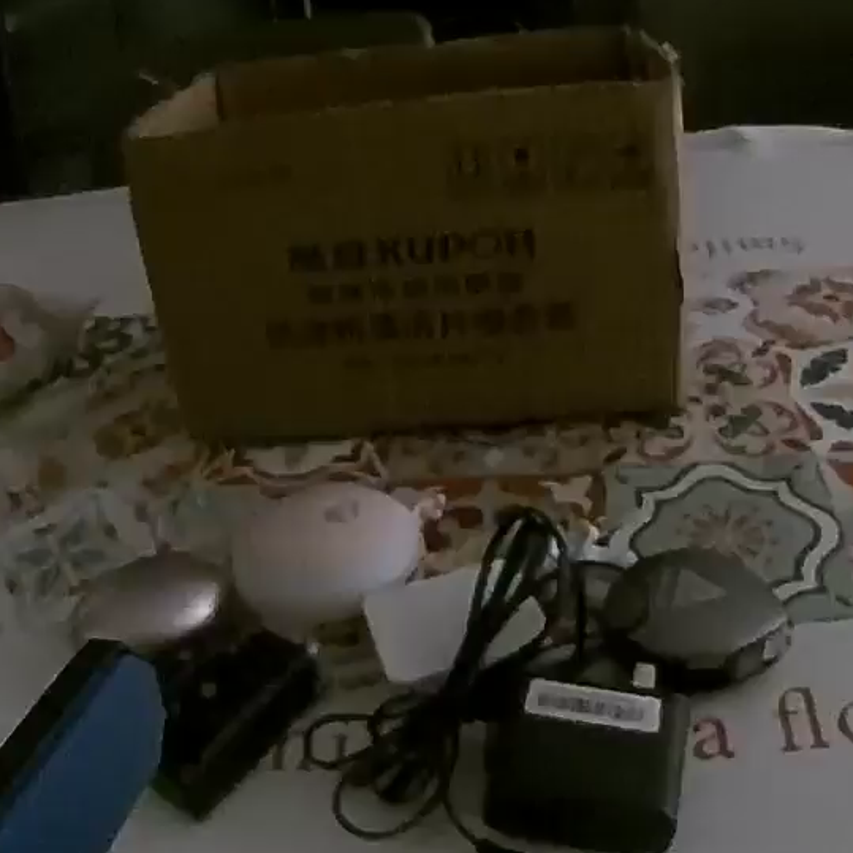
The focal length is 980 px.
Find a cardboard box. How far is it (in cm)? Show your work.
Pixel: (382, 236)
Edges: (145, 256), (678, 216)
Size in the image = √((678 − 145)² + (256 − 216)²) = 534 px
Actual size ≈ 22.2 cm
Distance from the camera = focal length × actual size ÷ size in the image = 980 × 22.2 ÷ 534 = 40.7 cm
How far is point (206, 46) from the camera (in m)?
0.884
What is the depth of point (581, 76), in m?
0.491
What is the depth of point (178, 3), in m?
1.628
